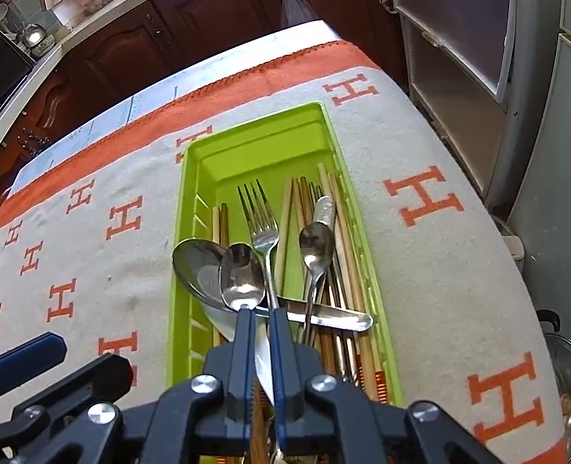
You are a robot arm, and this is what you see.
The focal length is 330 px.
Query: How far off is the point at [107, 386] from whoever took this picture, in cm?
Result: Somewhere near 10.6 cm.
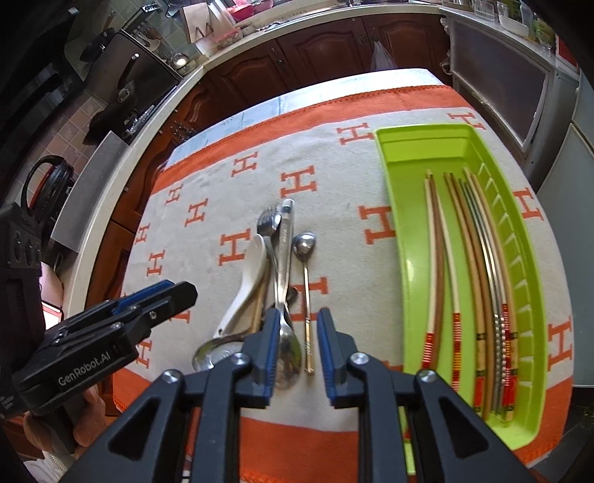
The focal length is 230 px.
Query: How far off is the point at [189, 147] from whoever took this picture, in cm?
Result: Somewhere near 47.7 cm.
